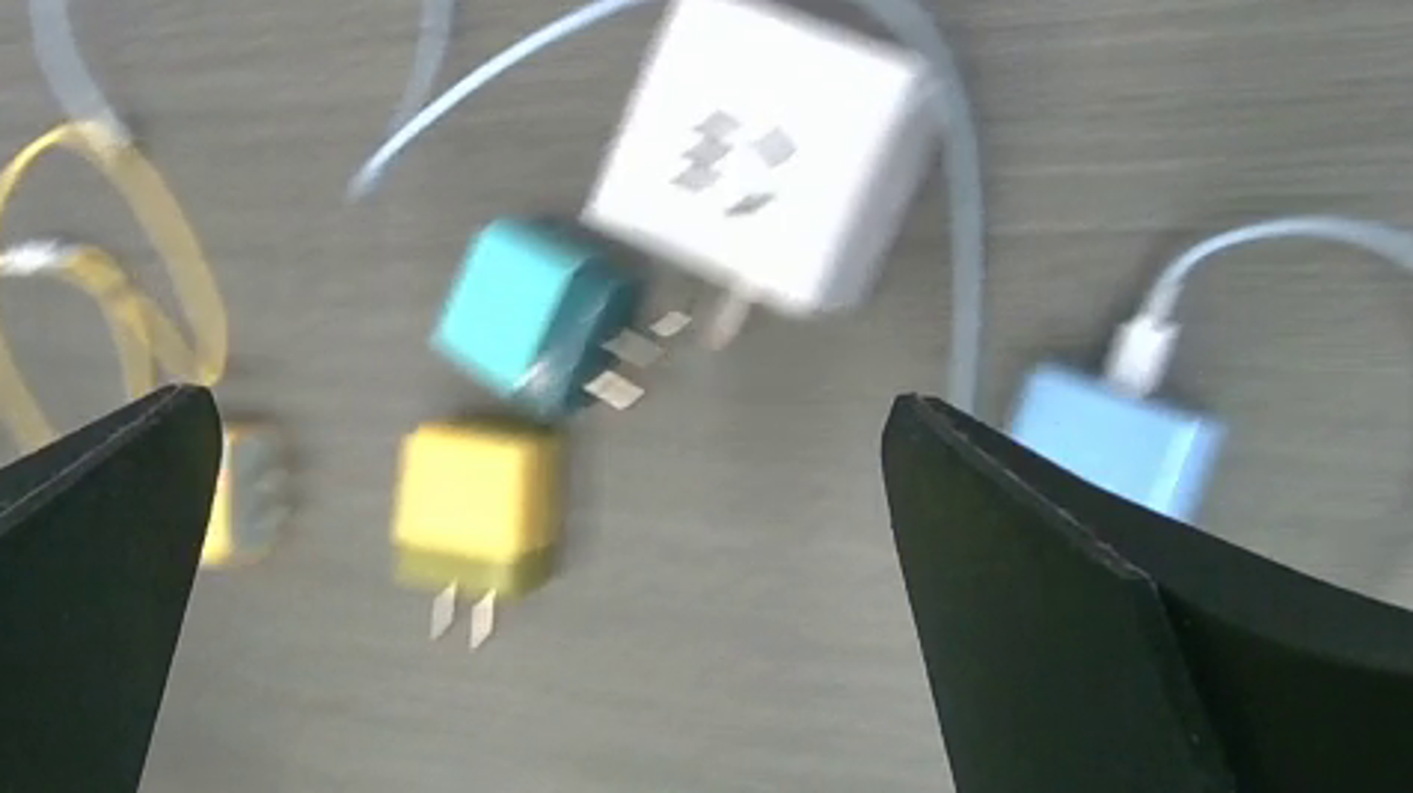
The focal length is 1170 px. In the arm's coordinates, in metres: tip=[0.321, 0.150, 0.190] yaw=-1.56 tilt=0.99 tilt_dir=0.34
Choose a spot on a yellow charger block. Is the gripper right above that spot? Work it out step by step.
Yellow charger block: at (479, 485)
Going straight down, the gripper lands at: (844, 370)
Gap right in the image ≈ -0.095 m
Gap up in the image ≈ -0.034 m
Image right, in the arm's axes = (cos(yaw), sin(yaw)) = (cos(-1.56), sin(-1.56)) = (0.011, -1.000)
Image up, in the arm's axes = (-sin(yaw), cos(yaw)) = (1.000, 0.011)
Move = gap right × image right + gap up × image up = -0.095 × (0.011, -1.000) + (-0.034) × (1.000, 0.011) = (-0.035, 0.095) m
Target = tip + move = (0.321, 0.150) + (-0.035, 0.095) = (0.286, 0.245) m
Distance to move = √((-0.035)² + 0.095²) = 0.101 m
Lined up (within 0.02 m)? 0.101 ≥ 0.02, so no
